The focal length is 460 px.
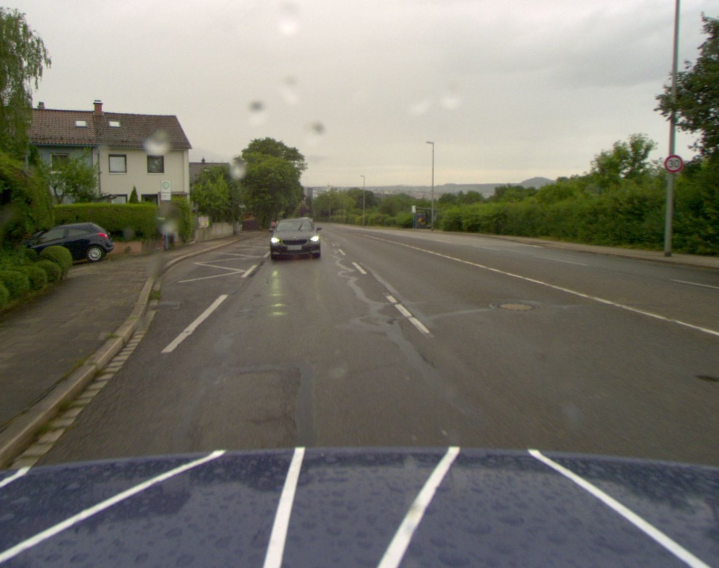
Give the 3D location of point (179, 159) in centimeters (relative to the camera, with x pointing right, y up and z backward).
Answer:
(-1299, 889, -3042)

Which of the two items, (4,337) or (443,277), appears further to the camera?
(443,277)

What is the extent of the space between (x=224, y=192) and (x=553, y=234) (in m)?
22.4

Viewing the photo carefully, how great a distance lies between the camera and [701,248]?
1685 centimetres

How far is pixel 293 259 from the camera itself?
58.0ft

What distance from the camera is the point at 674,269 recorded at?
15230 mm

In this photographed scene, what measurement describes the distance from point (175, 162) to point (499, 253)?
22838 millimetres

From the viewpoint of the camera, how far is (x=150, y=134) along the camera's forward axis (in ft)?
99.4

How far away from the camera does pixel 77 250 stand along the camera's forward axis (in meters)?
14.2

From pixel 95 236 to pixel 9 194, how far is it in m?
7.90

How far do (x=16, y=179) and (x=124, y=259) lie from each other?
9127mm

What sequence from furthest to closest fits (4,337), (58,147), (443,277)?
1. (58,147)
2. (443,277)
3. (4,337)

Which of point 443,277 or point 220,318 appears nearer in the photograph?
point 220,318

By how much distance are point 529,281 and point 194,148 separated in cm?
2632

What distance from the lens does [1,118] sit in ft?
65.3

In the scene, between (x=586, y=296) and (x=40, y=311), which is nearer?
(x=40, y=311)

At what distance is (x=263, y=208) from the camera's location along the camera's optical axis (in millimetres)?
50460

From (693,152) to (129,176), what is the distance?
30.1 meters

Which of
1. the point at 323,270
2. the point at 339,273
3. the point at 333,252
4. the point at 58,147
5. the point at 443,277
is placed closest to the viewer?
the point at 443,277

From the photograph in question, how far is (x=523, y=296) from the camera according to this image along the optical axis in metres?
9.45

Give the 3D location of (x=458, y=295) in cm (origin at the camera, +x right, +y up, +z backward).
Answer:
(190, -18, -967)

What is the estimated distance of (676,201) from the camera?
18176 mm

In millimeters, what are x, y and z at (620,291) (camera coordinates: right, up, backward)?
(5198, -69, -10185)
